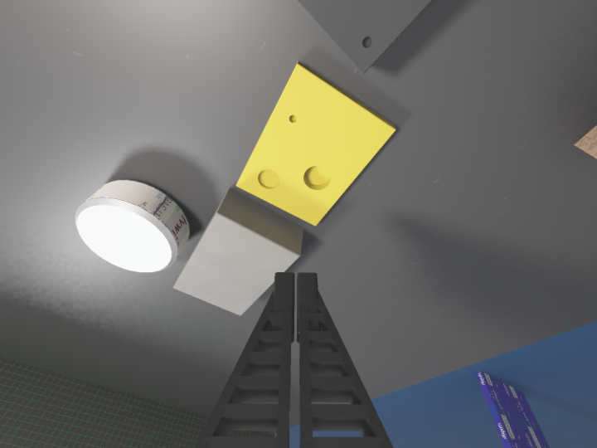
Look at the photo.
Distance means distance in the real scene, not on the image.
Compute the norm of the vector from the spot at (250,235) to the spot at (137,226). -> Approx. 9.2 centimeters
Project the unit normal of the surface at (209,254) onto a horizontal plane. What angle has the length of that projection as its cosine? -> Approx. 90°
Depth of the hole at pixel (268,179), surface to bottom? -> Approx. 0.3 centimeters
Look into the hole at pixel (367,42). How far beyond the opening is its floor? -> Approx. 0.3 centimeters
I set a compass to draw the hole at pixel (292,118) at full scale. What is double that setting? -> Approx. 0.5 centimeters
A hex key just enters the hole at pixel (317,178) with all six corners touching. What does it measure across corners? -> Approx. 2.1 centimeters
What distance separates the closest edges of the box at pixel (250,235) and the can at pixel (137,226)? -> Approx. 1.0 centimeters
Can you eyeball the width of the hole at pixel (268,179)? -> Approx. 1.7 centimeters
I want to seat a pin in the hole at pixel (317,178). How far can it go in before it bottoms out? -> Approx. 0.8 centimeters
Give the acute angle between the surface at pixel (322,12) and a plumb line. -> Approx. 90°
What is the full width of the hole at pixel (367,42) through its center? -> Approx. 0.4 centimeters
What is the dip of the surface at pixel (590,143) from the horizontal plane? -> Approx. 90°
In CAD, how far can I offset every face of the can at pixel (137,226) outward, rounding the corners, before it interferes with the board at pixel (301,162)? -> Approx. 6.2 centimeters
